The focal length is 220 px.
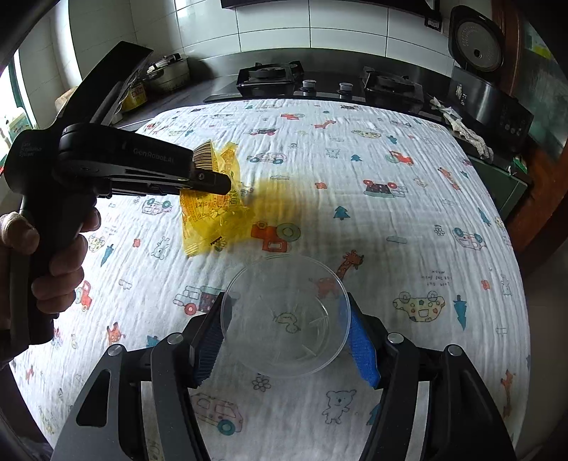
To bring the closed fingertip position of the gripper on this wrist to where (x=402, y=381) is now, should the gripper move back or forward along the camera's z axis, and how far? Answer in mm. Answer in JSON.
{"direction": "back", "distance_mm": 80}

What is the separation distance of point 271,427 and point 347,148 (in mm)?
324

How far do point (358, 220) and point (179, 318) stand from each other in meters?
0.184

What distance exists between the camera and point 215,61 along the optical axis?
2.483 feet

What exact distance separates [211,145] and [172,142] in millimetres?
255

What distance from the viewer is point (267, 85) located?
587 millimetres

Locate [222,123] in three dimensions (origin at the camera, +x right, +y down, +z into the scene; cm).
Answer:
(-12.0, -23.3, 37.4)

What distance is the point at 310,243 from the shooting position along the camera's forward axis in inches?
7.50

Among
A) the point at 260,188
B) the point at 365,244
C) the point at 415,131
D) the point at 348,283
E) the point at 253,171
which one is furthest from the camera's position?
the point at 415,131

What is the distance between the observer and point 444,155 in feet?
0.907

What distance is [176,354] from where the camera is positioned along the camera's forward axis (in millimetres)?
63

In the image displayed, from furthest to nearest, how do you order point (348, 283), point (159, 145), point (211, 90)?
1. point (211, 90)
2. point (348, 283)
3. point (159, 145)

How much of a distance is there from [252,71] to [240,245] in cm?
70.1

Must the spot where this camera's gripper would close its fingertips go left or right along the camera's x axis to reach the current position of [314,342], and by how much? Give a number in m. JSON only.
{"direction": "right", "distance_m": 0.019}

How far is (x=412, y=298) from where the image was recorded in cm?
15.1

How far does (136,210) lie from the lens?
240mm

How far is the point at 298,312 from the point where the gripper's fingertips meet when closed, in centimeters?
1.9

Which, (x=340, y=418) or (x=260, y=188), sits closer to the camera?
(x=340, y=418)

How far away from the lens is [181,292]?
0.170 m

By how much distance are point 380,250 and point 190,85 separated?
1.077m

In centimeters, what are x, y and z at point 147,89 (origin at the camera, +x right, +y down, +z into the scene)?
(-63.3, -71.0, 68.2)

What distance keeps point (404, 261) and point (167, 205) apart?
26.5cm

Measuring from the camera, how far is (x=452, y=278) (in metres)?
0.156

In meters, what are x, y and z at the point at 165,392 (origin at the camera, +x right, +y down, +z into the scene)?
(-0.034, 0.044, 0.045)

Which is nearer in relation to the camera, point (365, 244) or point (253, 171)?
point (365, 244)

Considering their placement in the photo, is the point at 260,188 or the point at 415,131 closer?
the point at 260,188

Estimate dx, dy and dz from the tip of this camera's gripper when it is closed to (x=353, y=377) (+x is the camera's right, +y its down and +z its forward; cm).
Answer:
(4.7, 5.7, -0.6)
